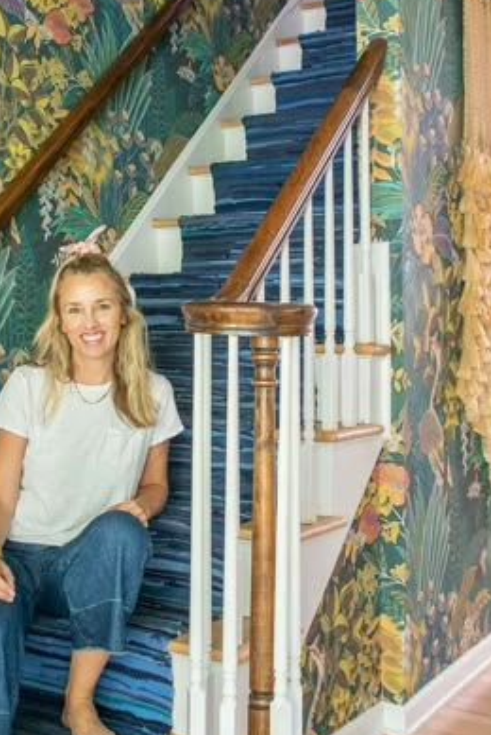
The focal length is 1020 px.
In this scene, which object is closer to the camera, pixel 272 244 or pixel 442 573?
pixel 272 244

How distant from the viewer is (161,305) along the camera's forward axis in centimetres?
323

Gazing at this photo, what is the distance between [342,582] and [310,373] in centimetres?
61

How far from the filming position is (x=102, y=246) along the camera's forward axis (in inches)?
128

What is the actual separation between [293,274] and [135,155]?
2.37 feet

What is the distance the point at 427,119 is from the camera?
2.89m

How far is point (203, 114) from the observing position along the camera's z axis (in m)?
3.75

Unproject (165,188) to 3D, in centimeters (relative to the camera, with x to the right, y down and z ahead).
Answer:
(-28, -63, 352)

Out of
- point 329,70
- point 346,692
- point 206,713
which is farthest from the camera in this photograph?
point 329,70

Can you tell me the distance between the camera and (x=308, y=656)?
7.65 ft

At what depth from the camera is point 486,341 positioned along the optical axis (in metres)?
3.15

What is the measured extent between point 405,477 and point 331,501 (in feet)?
1.22

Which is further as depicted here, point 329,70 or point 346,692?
point 329,70

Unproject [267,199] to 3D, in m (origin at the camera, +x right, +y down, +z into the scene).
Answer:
(0.07, -0.58, 3.48)

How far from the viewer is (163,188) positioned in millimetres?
3511

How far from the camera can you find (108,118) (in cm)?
326

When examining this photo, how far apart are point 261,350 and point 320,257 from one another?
52.3 inches

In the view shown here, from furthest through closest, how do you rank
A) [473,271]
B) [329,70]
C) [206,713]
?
[329,70] → [473,271] → [206,713]

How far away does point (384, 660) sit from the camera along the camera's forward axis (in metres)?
2.76

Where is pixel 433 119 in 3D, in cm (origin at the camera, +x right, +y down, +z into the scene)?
(54, -71, 293)

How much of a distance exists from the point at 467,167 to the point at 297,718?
1804 mm

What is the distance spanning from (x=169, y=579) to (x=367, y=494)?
1.89ft

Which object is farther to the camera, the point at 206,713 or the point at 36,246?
the point at 36,246
